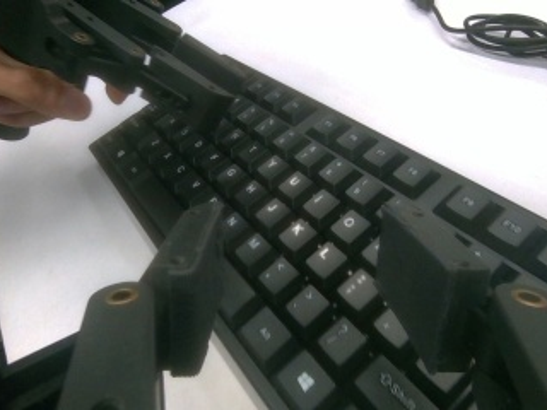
What's the 3D distance the spot at pixel (366, 210) to the keyboard at (317, 212)? (Unit: centimetres) approximately 2.2 cm
The spot at pixel (35, 303): how much farther than the keyboard at (317, 212)? (Unit: centimetres) approximately 3.4 cm
In this picture, how far from the camera is the spot at pixel (149, 115)? (Unit: centimetres) approximately 26.5 cm
is the spot at pixel (296, 180) more distant from the lens than the spot at pixel (108, 222)
(yes/no) no
I want to know how far the spot at pixel (366, 210) is from the camera. (Unit: centimetres) approximately 16.9 cm
